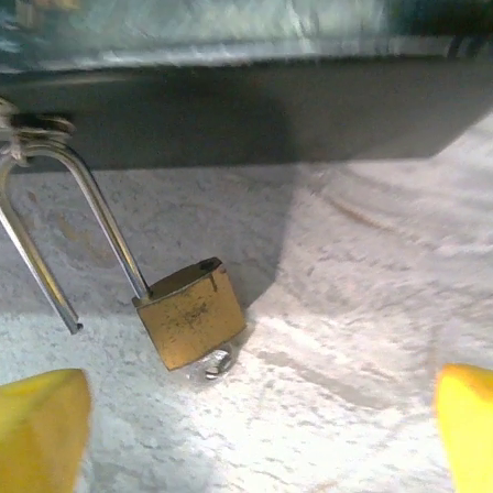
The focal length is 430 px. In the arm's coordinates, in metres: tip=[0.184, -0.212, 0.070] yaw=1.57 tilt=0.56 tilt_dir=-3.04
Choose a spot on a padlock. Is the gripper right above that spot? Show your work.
Padlock: pixel (189, 313)
Going straight down, the gripper lands at: (271, 348)
Error right in the image ≈ -0.023 m
Error up in the image ≈ 0.014 m
Image right, in the arm's axes = (cos(yaw), sin(yaw)) = (cos(1.57), sin(1.57)) = (0.001, 1.000)
Image up, in the arm's axes = (-sin(yaw), cos(yaw)) = (-1.000, 0.001)
Move = error right × image right + error up × image up = -0.023 × (0.001, 1.000) + 0.014 × (-1.000, 0.001) = (-0.014, -0.023) m
New position = tip + move = (0.184, -0.212) + (-0.014, -0.023) = (0.170, -0.235) m
Distance to move = √((-0.014)² + (-0.023)²) = 0.027 m
Lined up (within 0.02 m)? 0.027 ≥ 0.02, so no
